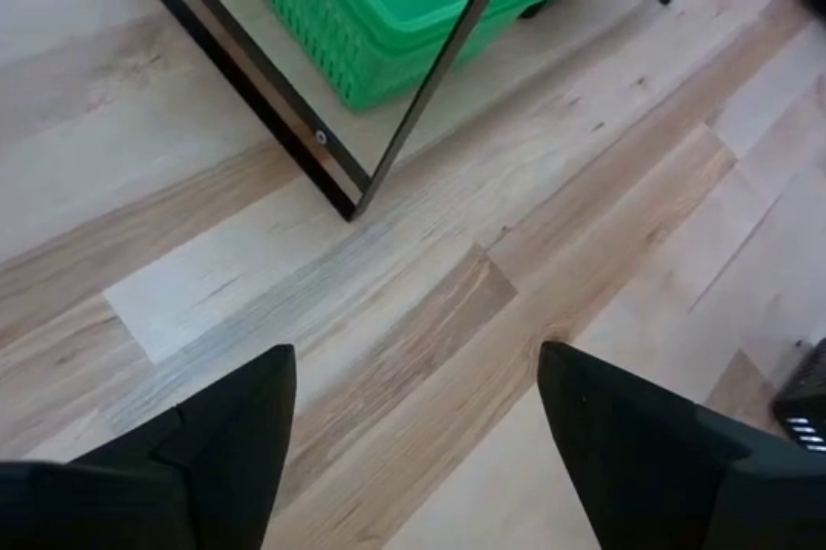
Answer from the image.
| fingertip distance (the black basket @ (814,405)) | 333 mm. |
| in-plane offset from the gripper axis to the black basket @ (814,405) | 263 mm to the right, then 121 mm down. |
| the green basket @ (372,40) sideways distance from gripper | 10 mm to the left. |
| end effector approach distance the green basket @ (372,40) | 121 mm. |
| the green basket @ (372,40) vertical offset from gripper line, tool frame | 78 mm up. |
